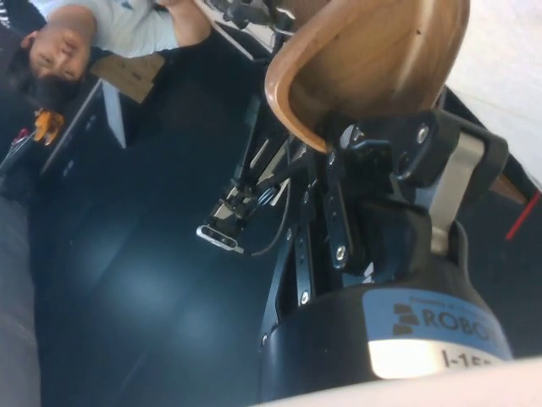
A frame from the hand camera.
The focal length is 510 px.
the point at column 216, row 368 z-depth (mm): 1792
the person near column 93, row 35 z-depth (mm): 1691
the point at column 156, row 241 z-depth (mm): 2518
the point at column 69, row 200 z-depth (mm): 3631
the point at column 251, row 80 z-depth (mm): 2643
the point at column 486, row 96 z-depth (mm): 602
